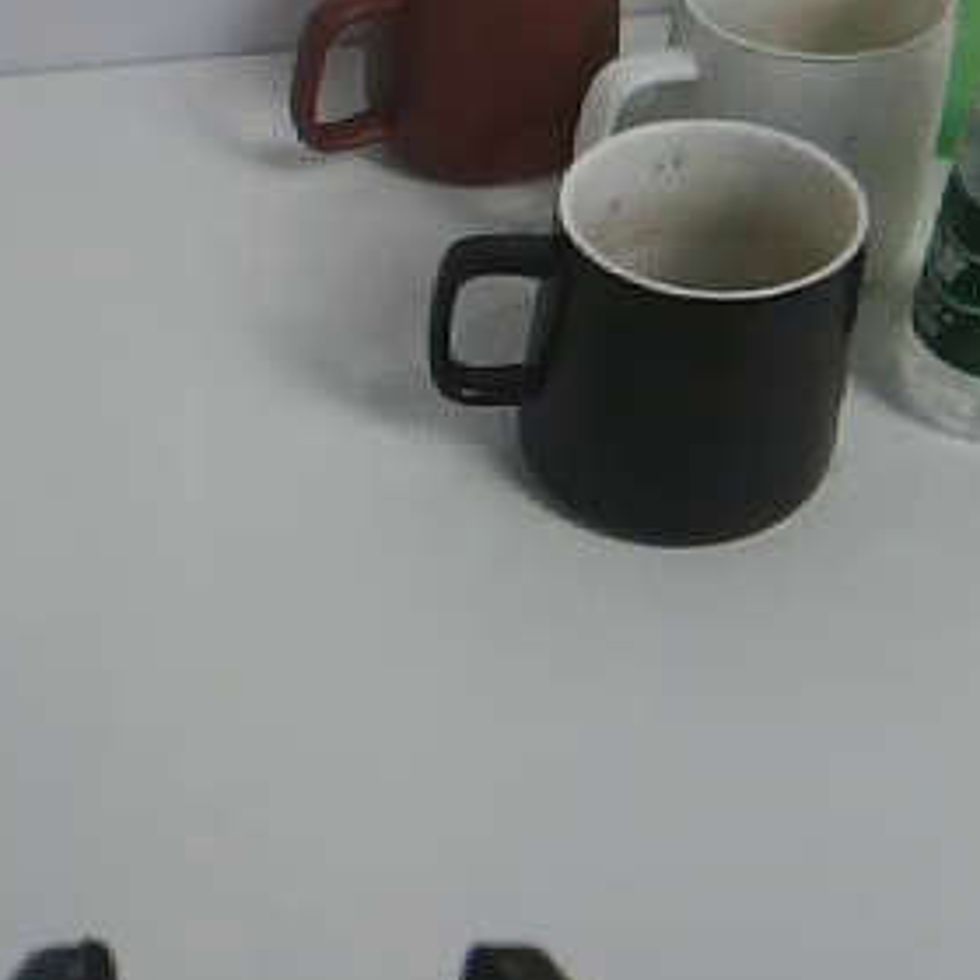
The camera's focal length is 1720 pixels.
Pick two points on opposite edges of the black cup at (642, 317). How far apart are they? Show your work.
Actual span ≈ 11.8 cm
Edges: (608, 535), (673, 120)
Span in the image = √((673 - 608)² + (535 - 120)²) = 420 px
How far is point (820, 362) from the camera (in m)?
0.452
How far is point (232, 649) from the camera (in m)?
0.467
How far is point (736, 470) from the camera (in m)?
0.461
